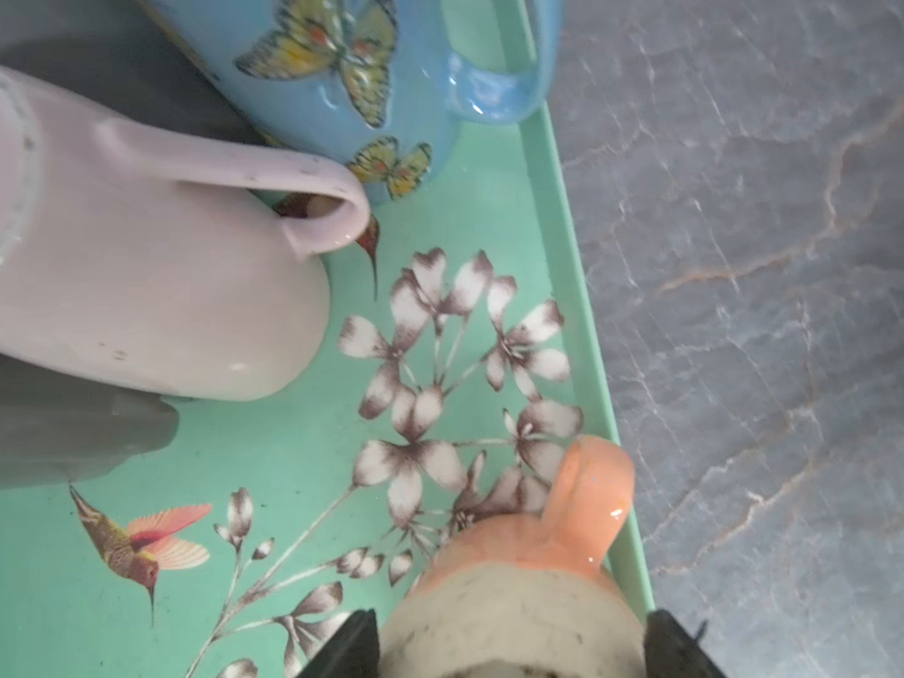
Query: To centre the pink mug near 102,261 in a zoomed-in view, which direction should the image itself be dragged, right or left?
Result: right
Query: With x set to the pink mug near 102,261's center column, would img[:, :x] contain the blue butterfly mug near 355,76's center?
Result: no
Query: For a narrow frame that holds only half the photo, right or left, which half should go in so the part of the tray near 36,592 is excluded?
Result: right
Query: If you covered the half of the photo that does show the part of the tray near 36,592, which half would stay visible, left or right?
Result: right
